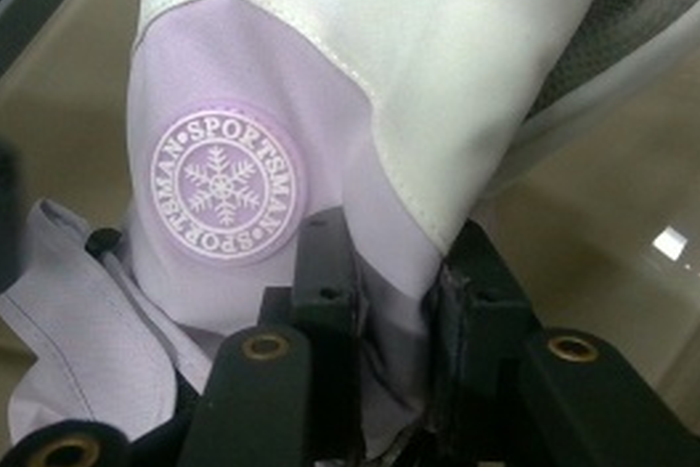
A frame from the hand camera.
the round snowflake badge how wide 2.3 cm
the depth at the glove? 8.8 cm
